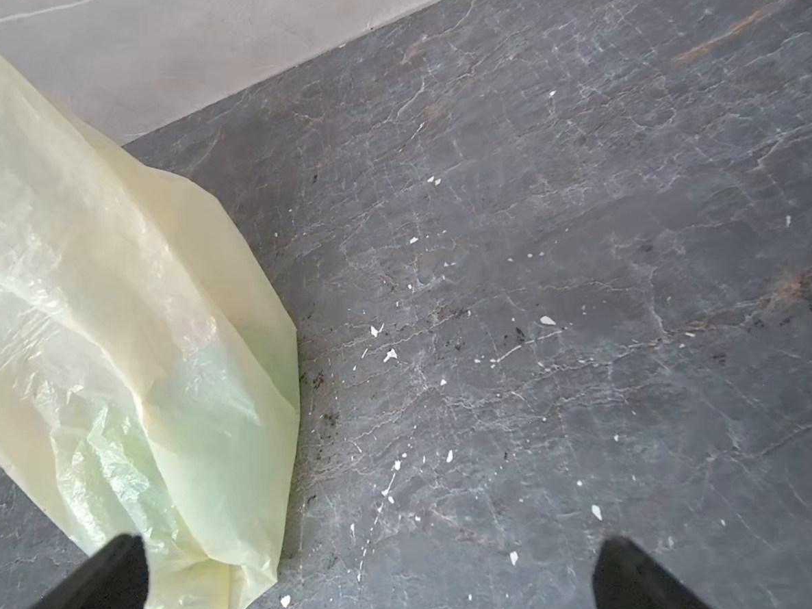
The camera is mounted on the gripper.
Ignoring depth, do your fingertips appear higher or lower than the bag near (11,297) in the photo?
lower
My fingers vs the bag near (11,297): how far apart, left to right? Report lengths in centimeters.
16.7 centimeters to the left
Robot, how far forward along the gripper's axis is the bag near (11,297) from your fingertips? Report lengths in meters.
0.133 meters
